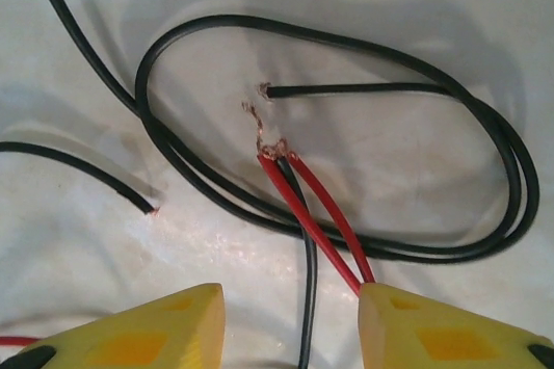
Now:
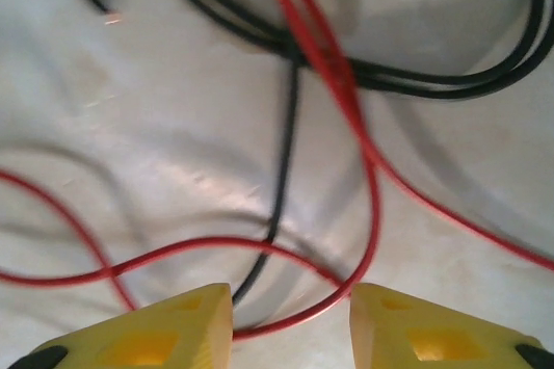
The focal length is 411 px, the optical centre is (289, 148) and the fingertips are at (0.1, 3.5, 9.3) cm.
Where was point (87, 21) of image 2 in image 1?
[132, 215]
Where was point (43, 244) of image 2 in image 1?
out of view
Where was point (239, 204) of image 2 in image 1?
[269, 354]
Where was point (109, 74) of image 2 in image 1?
[152, 255]
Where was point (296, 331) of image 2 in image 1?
out of view
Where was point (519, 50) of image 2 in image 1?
[507, 218]
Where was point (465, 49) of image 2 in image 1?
[459, 220]
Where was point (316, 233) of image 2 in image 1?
out of view
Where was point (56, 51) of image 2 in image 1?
[106, 239]
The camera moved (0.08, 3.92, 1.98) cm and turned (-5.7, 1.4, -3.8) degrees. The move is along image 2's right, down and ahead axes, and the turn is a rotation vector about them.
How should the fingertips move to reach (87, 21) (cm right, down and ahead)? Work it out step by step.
In image 1: (132, 215)
Lens distortion: small
Without the rotation = (132, 215) rotated by (5.7, -1.4, 3.8) degrees = (119, 163)
Parallax in y = 163 - 21 = 142 px
Pixels from centre = 163 - 148 = 15 px
Depth = (focal length * move down - pixels from centre * move ahead) / parallax = (411 * 3.92 - 15 * 1.98) / 142 = (1611.12 - 29.7) / 142 = 1581.42 / 142 = 11.1 cm
Right of the camera = (x - centre x) * depth / focal length = (87 - 289) * 11.1 / 411 = -5.5 cm
Down from the camera = (y - centre y) * depth / focal length = (21 - 148) * 11.1 / 411 = -3.4 cm
From the fingertips = (right, down, depth) - fingertips = (-5.5, -3.4, 11.1) - (0.1, 3.5, 9.3) = (-5.6, -6.9, 1.8) cm
Between the fingers? no
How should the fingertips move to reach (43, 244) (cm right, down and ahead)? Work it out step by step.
In image 1: out of view, so can't triangulate
Depth: about 13.6 cm
Right of the camera: about -8.3 cm
Down from the camera: about 3.2 cm
From the fingertips = (right, down, depth) - fingertips = (-8.3, 3.2, 13.6) - (0.1, 3.5, 9.3) = (-8.4, -0.3, 4.3) cm
Between the fingers? no
